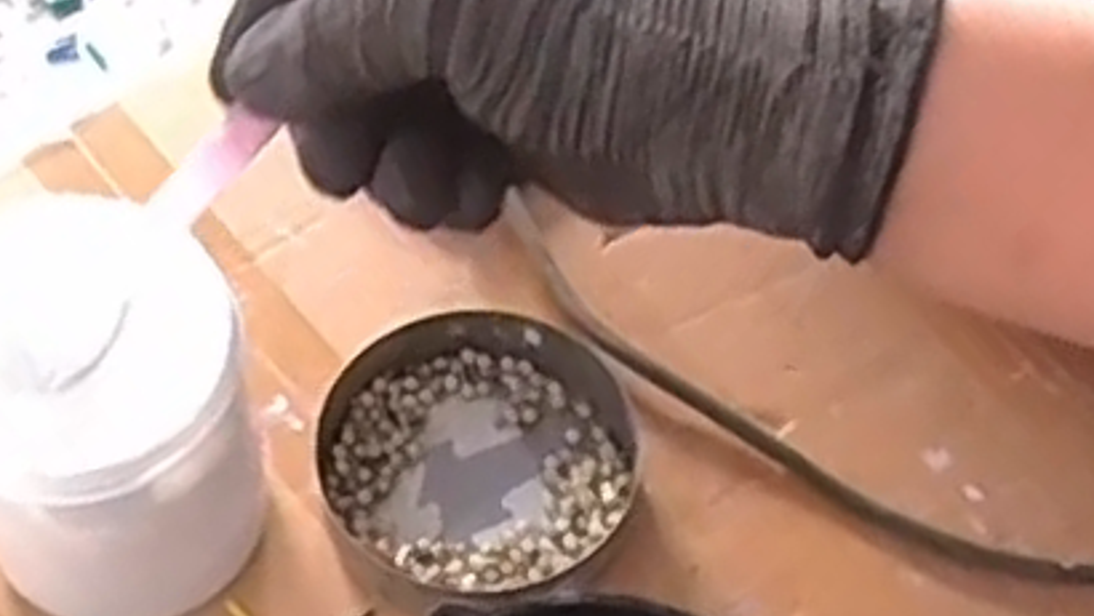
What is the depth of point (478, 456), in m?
0.520
